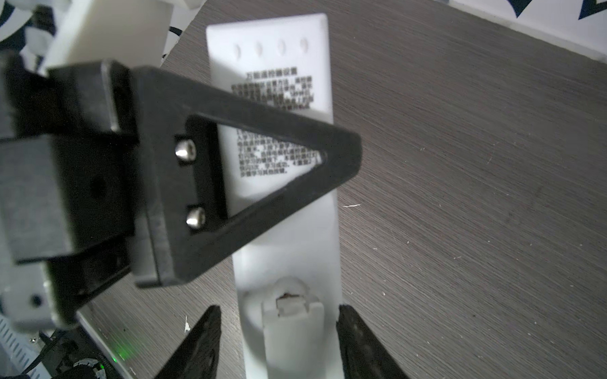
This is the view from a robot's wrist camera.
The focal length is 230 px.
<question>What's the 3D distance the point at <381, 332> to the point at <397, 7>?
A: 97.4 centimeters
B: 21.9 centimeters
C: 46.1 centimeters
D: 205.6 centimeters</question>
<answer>C</answer>
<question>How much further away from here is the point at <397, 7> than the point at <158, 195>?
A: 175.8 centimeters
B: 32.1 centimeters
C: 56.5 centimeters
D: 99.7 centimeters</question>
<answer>B</answer>
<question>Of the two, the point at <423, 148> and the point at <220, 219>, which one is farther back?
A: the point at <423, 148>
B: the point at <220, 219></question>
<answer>A</answer>
